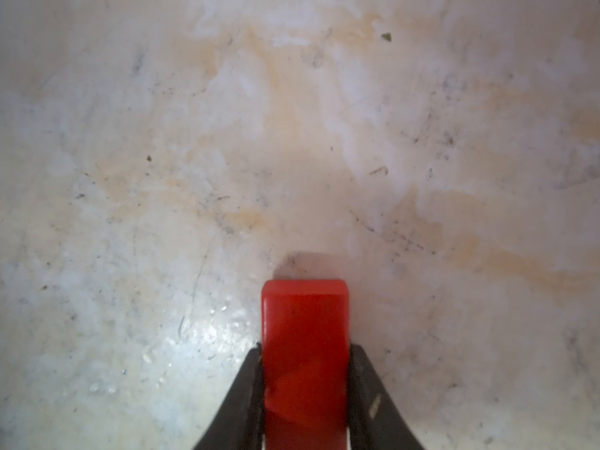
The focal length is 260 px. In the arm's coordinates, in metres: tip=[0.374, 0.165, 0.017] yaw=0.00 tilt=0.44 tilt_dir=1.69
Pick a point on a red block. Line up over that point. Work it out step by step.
Red block: at (305, 315)
Where the gripper would land: (303, 370)
Offset right in the image ≈ 0.001 m
Offset up in the image ≈ 0.023 m
Image right, in the arm's axes = (cos(yaw), sin(yaw)) = (cos(0.00), sin(0.00)) = (1.000, 0.000)
Image up, in the arm's axes = (-sin(yaw), cos(yaw)) = (0.000, 1.000)
Move = offset right × image right + offset up × image up = 0.001 × (1.000, 0.000) + 0.023 × (0.000, 1.000) = (0.001, 0.023) m
New position = tip + move = (0.374, 0.165) + (0.001, 0.023) = (0.375, 0.188) m
Length of the move = √(0.001² + 0.023²) = 0.023 m
Lined up to begin with (within 0.02 m)? 0.023 ≥ 0.02, so no
